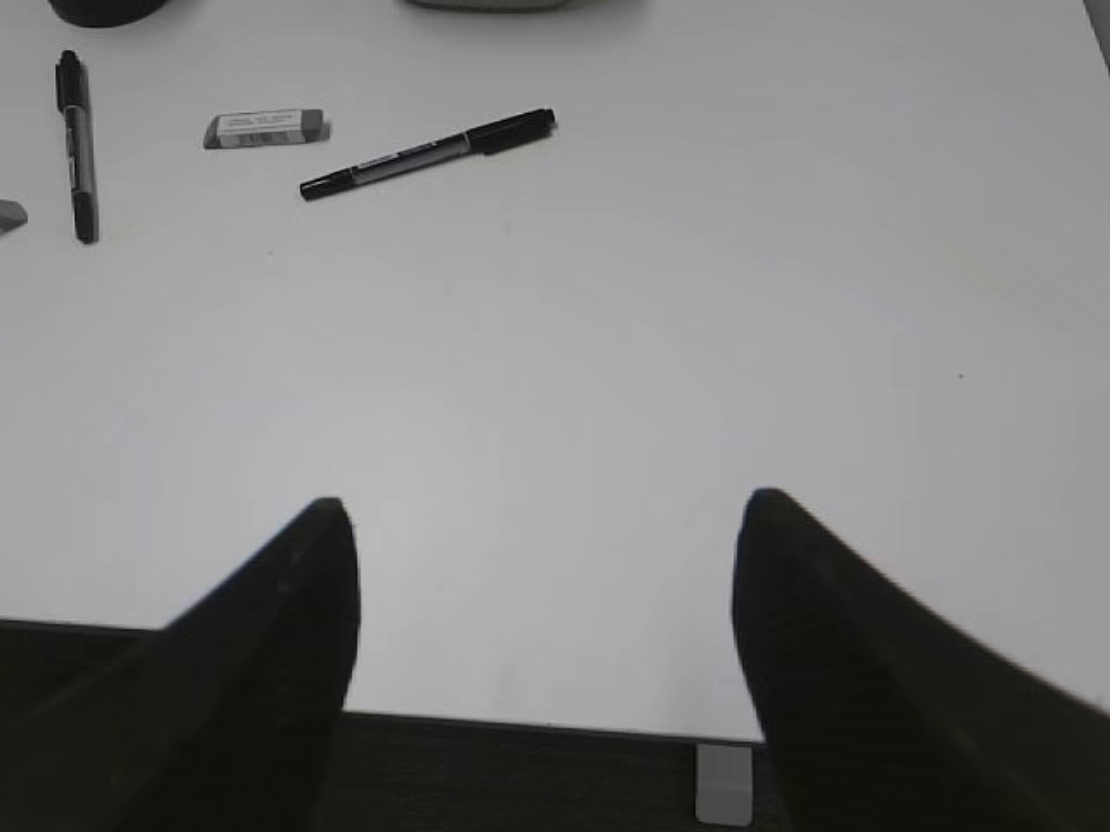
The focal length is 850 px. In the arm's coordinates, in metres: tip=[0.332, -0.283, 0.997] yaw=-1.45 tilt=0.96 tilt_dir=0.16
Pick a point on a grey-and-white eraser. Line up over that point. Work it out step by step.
Grey-and-white eraser: at (280, 125)
Going straight down, the gripper lands at: (573, 758)
Error right in the image ≈ -0.144 m
Error up in the image ≈ 0.308 m
Image right, in the arm's axes = (cos(yaw), sin(yaw)) = (cos(-1.45), sin(-1.45)) = (0.121, -0.993)
Image up, in the arm's axes = (-sin(yaw), cos(yaw)) = (0.993, 0.121)
Move = error right × image right + error up × image up = -0.144 × (0.121, -0.993) + 0.308 × (0.993, 0.121) = (0.288, 0.180) m
New position = tip + move = (0.332, -0.283) + (0.288, 0.180) = (0.620, -0.103) m
Distance to move = √(0.288² + 0.180²) = 0.340 m
Lined up before the move (within 0.02 m)? 0.340 ≥ 0.02, so no
